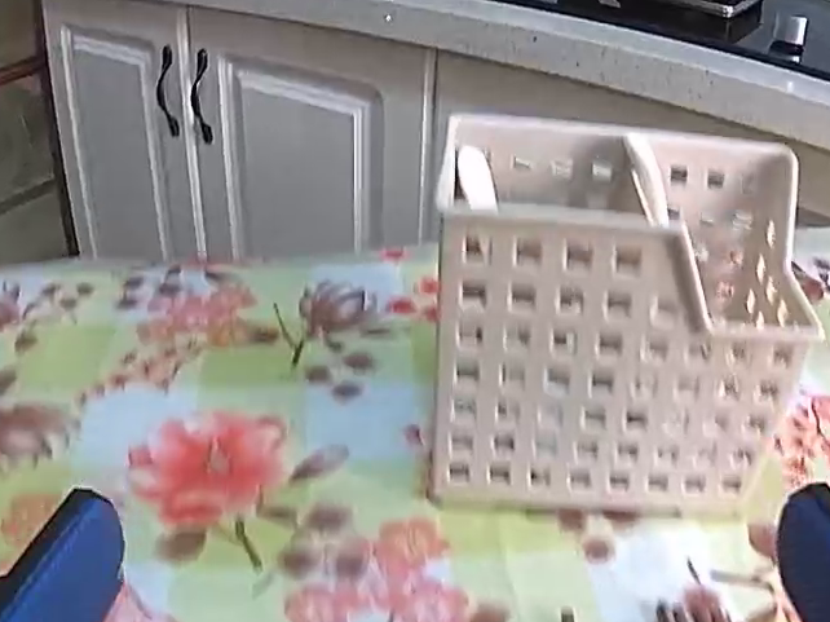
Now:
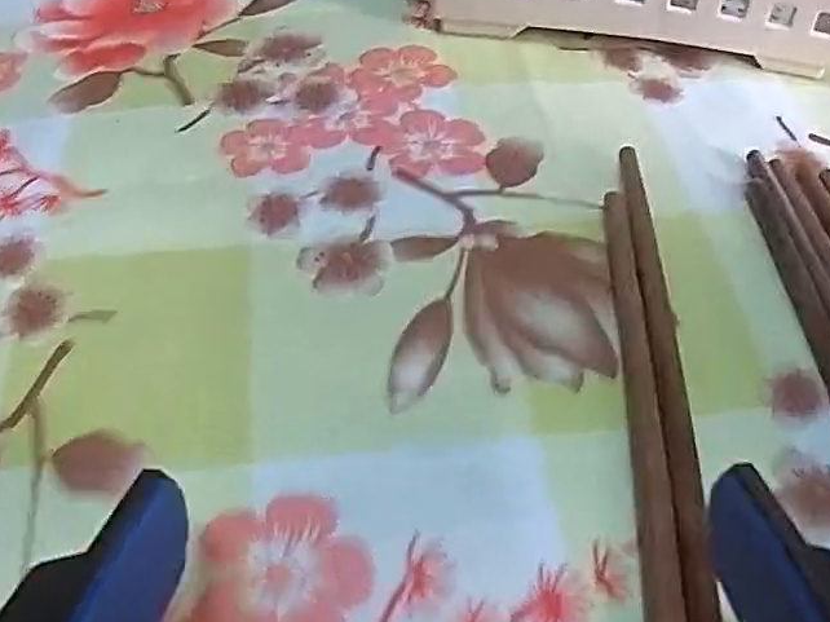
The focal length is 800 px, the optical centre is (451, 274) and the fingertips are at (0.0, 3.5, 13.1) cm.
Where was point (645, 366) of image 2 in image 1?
out of view
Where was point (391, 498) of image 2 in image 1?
out of view
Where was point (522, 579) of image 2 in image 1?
out of view
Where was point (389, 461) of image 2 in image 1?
out of view
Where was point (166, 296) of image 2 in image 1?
out of view
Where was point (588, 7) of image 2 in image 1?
[548, 491]
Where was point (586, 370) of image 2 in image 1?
out of view
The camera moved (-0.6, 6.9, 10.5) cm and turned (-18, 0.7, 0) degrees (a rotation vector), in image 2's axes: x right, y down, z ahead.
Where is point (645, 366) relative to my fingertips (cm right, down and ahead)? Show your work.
Match in image 1: out of view, so can't triangulate
Estimated depth ≈ 16.8 cm
Right of the camera = (x − centre x) × depth ÷ focal length = (645 − 451) × 16.8 ÷ 800 = 4.1 cm
Down from the camera = (y − centre y) × depth ÷ focal length = (366 − 274) × 16.8 ÷ 800 = 1.9 cm
From the fingertips = (right, down, depth) − fingertips = (4.1, 1.9, 16.8) − (0.0, 3.5, 13.1) = (4.1, -1.6, 3.7) cm
Between the fingers? no
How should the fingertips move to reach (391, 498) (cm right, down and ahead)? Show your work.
Match in image 1: out of view, so can't triangulate
Estimated depth ≈ 14.8 cm
Right of the camera ≈ -1.1 cm
Down from the camera ≈ 4.3 cm
From the fingertips = (right, down, depth) − fingertips = (-1.1, 4.3, 14.8) − (0.0, 3.5, 13.1) = (-1.1, 0.8, 1.7) cm
Between the fingers? maybe
